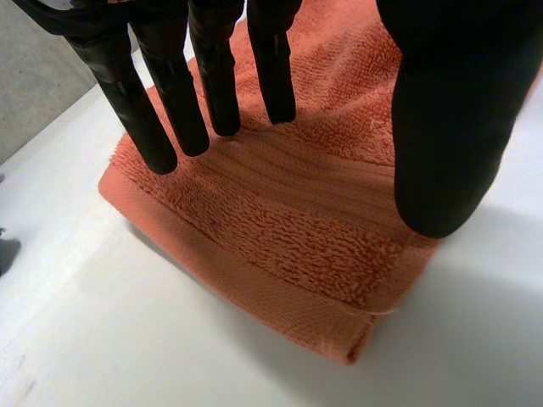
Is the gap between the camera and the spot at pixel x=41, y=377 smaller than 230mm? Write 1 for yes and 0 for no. 1
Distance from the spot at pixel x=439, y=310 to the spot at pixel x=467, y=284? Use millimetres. Roughly 12mm.
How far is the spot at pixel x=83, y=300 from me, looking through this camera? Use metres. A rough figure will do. The spot at pixel x=83, y=300 sits about 0.17m away.
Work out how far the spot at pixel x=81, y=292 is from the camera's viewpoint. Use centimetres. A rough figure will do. That's 18cm.
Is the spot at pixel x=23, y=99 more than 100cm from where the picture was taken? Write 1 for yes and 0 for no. 0
